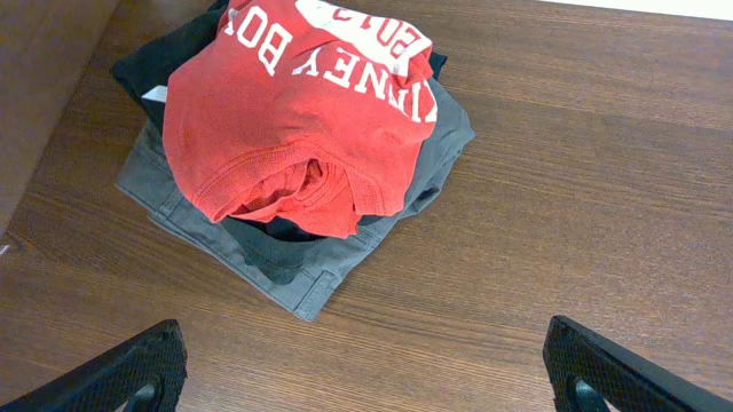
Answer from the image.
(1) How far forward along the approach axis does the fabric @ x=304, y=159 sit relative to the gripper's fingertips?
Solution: 7.3 in ahead.
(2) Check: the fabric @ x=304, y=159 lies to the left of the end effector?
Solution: yes
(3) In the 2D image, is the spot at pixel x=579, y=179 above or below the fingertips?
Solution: In the 2D image, the spot at pixel x=579, y=179 is above the fingertips.
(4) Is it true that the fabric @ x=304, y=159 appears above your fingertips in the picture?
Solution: Yes.
